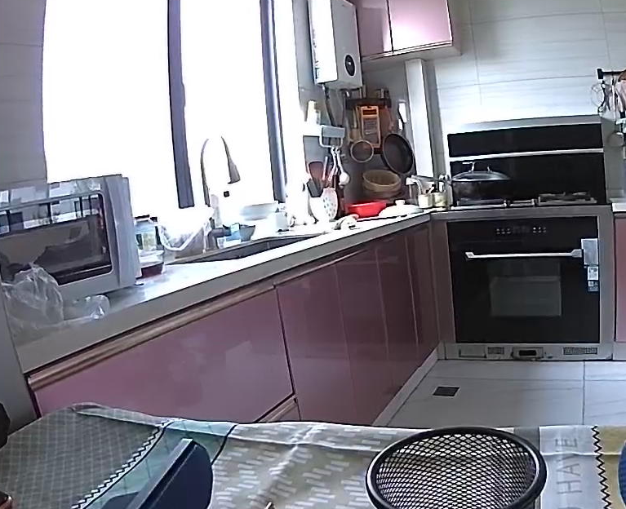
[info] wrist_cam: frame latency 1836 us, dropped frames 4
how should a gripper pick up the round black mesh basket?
pinch it by the rim
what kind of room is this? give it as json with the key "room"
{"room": "kitchen"}
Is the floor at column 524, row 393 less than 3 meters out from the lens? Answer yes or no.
Yes.
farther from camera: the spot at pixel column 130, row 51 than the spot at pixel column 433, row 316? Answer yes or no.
No.
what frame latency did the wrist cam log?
the logged frame latency was 1836 us.
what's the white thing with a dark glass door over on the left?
a microwave
